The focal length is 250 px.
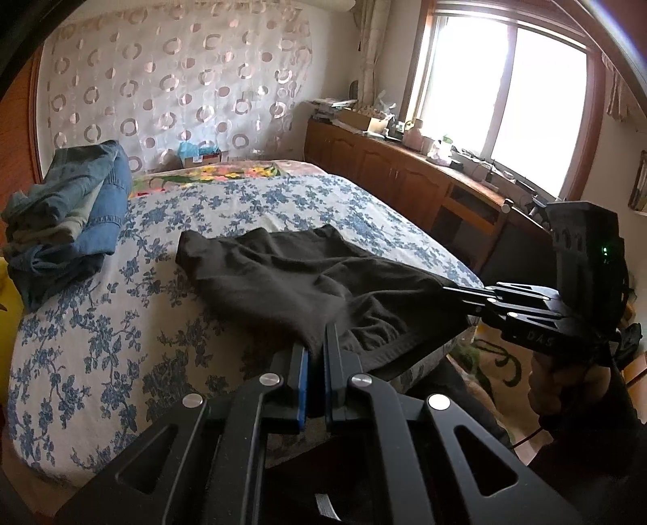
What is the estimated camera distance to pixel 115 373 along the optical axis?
6.04 inches

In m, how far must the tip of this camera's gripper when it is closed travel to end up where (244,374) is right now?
0.098

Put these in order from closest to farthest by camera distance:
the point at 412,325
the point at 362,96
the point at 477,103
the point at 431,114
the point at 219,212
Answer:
the point at 412,325 < the point at 219,212 < the point at 477,103 < the point at 431,114 < the point at 362,96

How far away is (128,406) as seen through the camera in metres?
0.137

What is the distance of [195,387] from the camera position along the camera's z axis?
0.560ft

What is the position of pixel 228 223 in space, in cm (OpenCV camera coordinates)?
(-13.5, -7.6, 36.1)

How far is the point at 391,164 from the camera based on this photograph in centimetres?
150.5

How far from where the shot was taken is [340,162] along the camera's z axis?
73.56 inches

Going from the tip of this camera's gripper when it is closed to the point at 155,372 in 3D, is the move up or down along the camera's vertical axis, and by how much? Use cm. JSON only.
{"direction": "down", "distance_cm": 5.0}

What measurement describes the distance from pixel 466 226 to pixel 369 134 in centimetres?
95.7

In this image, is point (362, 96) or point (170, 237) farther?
point (362, 96)

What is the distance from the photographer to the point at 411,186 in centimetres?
143.3

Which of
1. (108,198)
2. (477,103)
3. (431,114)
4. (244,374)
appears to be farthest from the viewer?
(431,114)

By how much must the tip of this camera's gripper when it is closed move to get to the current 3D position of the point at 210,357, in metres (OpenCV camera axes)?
(-0.093, 0.038, 0.065)

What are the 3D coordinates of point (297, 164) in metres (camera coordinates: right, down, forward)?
(-0.127, -0.700, 1.500)

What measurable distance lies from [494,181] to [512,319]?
160.8cm

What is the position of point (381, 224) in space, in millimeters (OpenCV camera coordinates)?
(117, -89, 443)

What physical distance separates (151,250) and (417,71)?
7.089 feet

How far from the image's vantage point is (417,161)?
4.383ft

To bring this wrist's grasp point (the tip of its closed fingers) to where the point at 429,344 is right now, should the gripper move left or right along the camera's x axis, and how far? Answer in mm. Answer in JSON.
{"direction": "right", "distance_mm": 75}

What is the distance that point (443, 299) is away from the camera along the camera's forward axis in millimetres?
166

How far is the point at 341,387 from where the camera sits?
0.075 m

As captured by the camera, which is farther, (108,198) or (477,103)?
(477,103)

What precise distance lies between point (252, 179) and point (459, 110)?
178.4cm

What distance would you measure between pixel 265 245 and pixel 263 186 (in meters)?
0.280

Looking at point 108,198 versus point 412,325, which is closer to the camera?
point 412,325

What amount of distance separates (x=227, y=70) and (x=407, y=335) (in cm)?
215.4
